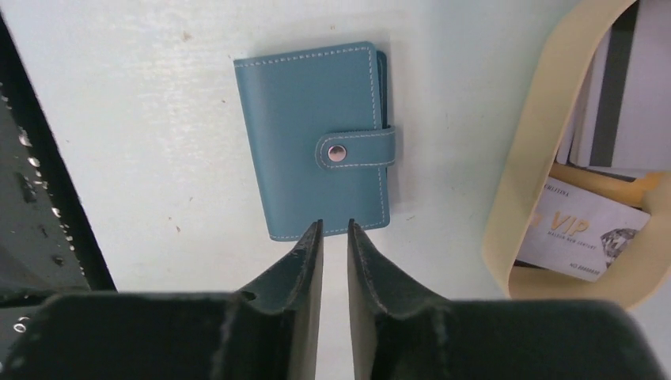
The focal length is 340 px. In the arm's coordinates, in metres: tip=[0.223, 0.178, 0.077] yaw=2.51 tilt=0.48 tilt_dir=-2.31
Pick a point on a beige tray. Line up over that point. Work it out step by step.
Beige tray: at (632, 279)
Going straight down, the gripper lands at: (330, 187)
Gap right in the picture ≈ 0.193 m
Gap up in the picture ≈ -0.064 m
Picture right, in the arm's axes = (cos(yaw), sin(yaw)) = (cos(2.51), sin(2.51)) = (-0.807, 0.590)
Picture up, in the arm's axes = (-sin(yaw), cos(yaw)) = (-0.590, -0.807)
Move = gap right · picture right + gap up · picture up = 0.193 · (-0.807, 0.590) + (-0.064) · (-0.590, -0.807) = (-0.118, 0.166) m
Goal = tip + move = (0.223, 0.178) + (-0.118, 0.166) = (0.105, 0.344) m
Distance to move = √((-0.118)² + 0.166²) = 0.204 m
Lined up to begin with (within 0.02 m)? 0.204 ≥ 0.02, so no
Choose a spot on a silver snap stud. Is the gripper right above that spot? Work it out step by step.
Silver snap stud: at (336, 150)
Going straight down, the gripper lands at: (330, 187)
Gap right in the picture ≈ 0.004 m
Gap up in the picture ≈ 0.022 m
Picture right, in the arm's axes = (cos(yaw), sin(yaw)) = (cos(2.51), sin(2.51)) = (-0.807, 0.590)
Picture up, in the arm's axes = (-sin(yaw), cos(yaw)) = (-0.590, -0.807)
Move = gap right · picture right + gap up · picture up = 0.004 · (-0.807, 0.590) + 0.022 · (-0.590, -0.807) = (-0.016, -0.015) m
Goal = tip + move = (0.223, 0.178) + (-0.016, -0.015) = (0.207, 0.163) m
Distance to move = √((-0.016)² + (-0.015)²) = 0.022 m
Lined up (within 0.02 m)? 0.022 ≥ 0.02, so no
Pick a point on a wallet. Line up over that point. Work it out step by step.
Wallet: at (313, 91)
Going straight down, the gripper lands at: (330, 187)
Gap right in the picture ≈ -0.007 m
Gap up in the picture ≈ 0.052 m
Picture right, in the arm's axes = (cos(yaw), sin(yaw)) = (cos(2.51), sin(2.51)) = (-0.807, 0.590)
Picture up, in the arm's axes = (-sin(yaw), cos(yaw)) = (-0.590, -0.807)
Move = gap right · picture right + gap up · picture up = -0.007 · (-0.807, 0.590) + 0.052 · (-0.590, -0.807) = (-0.025, -0.046) m
Goal = tip + move = (0.223, 0.178) + (-0.025, -0.046) = (0.198, 0.132) m
Distance to move = √((-0.025)² + (-0.046)²) = 0.052 m
Lined up to begin with (within 0.02 m)? 0.052 ≥ 0.02, so no
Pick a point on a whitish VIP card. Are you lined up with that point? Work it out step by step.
Whitish VIP card: at (583, 227)
Going straight down, the gripper lands at: (330, 187)
Gap right in the picture ≈ 0.159 m
Gap up in the picture ≈ -0.031 m
Picture right, in the arm's axes = (cos(yaw), sin(yaw)) = (cos(2.51), sin(2.51)) = (-0.807, 0.590)
Picture up, in the arm's axes = (-sin(yaw), cos(yaw)) = (-0.590, -0.807)
Move = gap right · picture right + gap up · picture up = 0.159 · (-0.807, 0.590) + (-0.031) · (-0.590, -0.807) = (-0.110, 0.119) m
Goal = tip + move = (0.223, 0.178) + (-0.110, 0.119) = (0.113, 0.297) m
Distance to move = √((-0.110)² + 0.119²) = 0.162 m
Lined up (within 0.02 m)? 0.162 ≥ 0.02, so no
